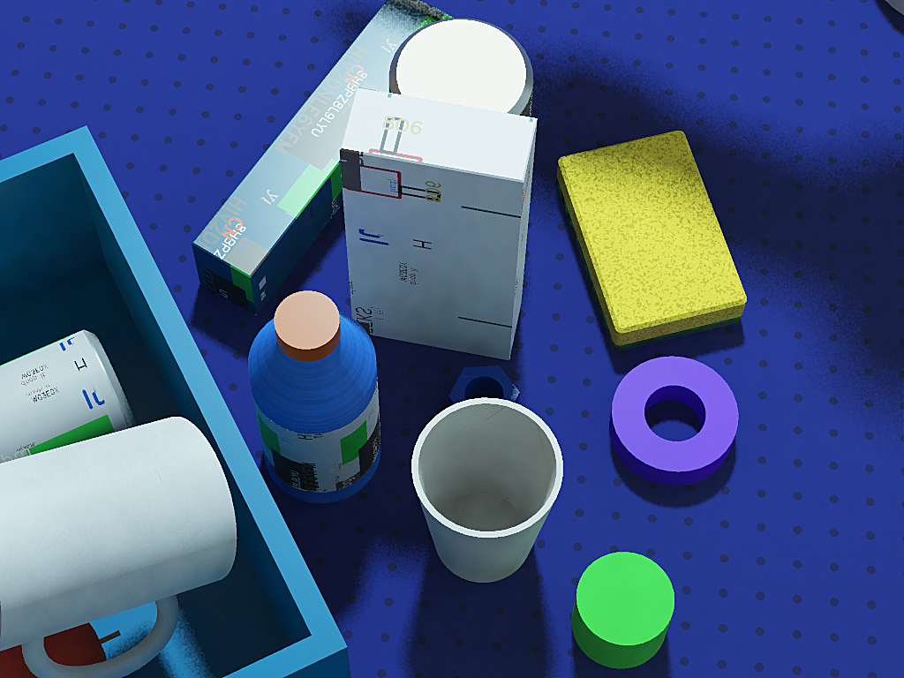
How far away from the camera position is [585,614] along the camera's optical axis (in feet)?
3.21

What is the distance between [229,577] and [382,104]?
25.8cm

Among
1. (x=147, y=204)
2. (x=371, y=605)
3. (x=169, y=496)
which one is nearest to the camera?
(x=169, y=496)

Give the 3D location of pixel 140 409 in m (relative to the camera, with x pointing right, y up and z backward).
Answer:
(-0.163, -0.037, -1.063)

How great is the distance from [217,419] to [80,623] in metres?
0.11

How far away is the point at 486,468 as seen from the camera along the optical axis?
1021 millimetres

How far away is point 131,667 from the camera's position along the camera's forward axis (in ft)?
3.06

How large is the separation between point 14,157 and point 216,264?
125mm

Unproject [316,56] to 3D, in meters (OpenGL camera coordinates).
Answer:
(-0.078, 0.163, -1.167)

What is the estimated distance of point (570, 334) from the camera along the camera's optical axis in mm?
1089

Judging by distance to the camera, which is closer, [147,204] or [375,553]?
[375,553]

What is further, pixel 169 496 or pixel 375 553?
pixel 375 553

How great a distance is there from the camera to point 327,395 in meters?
0.94

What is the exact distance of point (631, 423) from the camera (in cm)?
104.5

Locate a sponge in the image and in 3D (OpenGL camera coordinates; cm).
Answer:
(650, 240), at (10.6, 5.3, -108.7)

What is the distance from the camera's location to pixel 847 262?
111.0cm

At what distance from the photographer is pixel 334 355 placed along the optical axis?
3.076 feet

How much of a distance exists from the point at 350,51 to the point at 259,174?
92 millimetres
